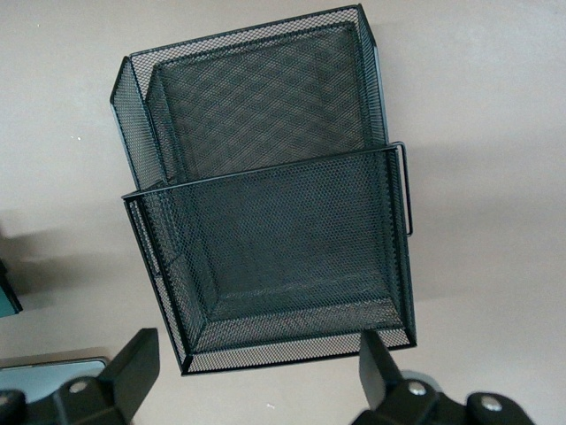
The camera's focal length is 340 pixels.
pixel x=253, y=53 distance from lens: 16 inches.
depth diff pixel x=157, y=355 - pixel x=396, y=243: -7 inches.
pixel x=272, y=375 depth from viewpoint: 21 inches.
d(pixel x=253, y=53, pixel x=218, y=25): 2 inches.
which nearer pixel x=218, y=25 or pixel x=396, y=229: Pixel x=396, y=229.
